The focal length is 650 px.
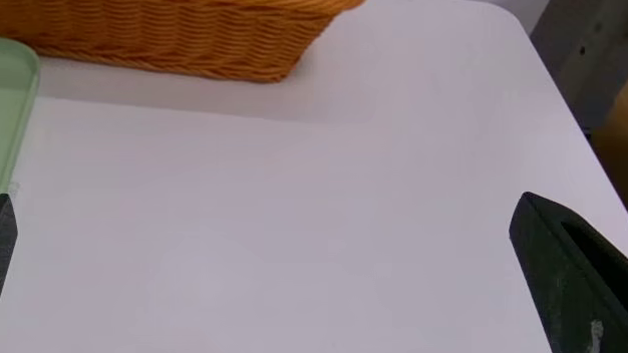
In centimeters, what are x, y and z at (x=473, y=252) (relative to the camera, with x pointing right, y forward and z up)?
(9.2, 40.4, -4.6)

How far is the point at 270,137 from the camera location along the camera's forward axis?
439 millimetres

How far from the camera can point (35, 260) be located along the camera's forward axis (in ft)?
1.058

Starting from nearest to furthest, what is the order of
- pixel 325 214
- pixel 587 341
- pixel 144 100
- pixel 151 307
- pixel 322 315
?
pixel 587 341 < pixel 151 307 < pixel 322 315 < pixel 325 214 < pixel 144 100

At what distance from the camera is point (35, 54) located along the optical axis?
445 millimetres

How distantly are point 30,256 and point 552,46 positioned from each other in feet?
2.884

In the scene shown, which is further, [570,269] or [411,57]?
[411,57]

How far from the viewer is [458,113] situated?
50.6 centimetres

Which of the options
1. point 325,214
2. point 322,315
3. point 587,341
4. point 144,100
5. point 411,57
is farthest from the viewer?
point 411,57

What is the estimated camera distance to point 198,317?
0.323m

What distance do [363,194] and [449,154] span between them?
0.082 m

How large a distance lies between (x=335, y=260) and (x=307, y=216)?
0.115ft

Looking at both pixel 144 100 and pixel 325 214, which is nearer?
pixel 325 214

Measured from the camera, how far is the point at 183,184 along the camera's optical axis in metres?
0.389

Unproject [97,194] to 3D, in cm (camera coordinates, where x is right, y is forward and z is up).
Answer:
(-12.6, 36.6, -1.0)

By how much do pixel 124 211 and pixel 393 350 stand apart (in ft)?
0.544

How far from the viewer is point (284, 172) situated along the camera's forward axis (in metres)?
0.416

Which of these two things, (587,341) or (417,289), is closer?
(587,341)

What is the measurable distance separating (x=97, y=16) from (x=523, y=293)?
310 millimetres

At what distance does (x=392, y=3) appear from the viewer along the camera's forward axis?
0.608 metres

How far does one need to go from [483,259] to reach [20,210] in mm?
270

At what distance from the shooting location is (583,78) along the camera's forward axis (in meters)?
0.978

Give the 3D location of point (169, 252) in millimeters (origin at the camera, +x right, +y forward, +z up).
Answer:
(-80, 348, -41)
